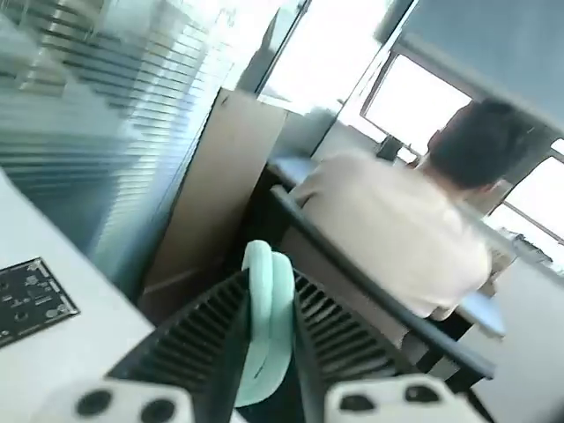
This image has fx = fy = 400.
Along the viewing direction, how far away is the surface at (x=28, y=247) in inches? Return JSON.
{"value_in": 22.1}

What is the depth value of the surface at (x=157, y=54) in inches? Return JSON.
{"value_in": 32.7}

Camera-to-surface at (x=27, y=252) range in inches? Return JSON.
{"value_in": 21.8}

